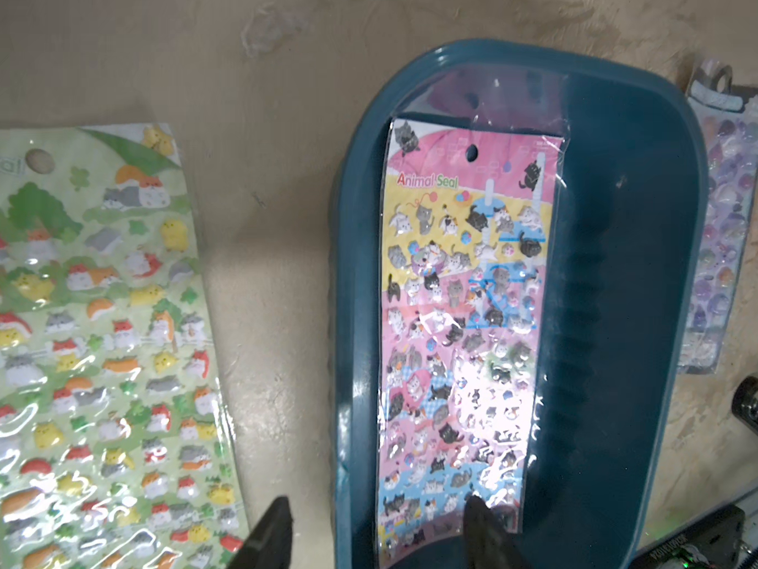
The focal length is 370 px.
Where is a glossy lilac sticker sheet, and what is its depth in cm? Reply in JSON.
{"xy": [469, 186], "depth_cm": 18.8}
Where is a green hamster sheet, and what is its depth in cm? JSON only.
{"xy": [36, 232], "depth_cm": 13.6}
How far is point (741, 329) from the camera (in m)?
0.309
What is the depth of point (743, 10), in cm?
23.3
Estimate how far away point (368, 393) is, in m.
0.194
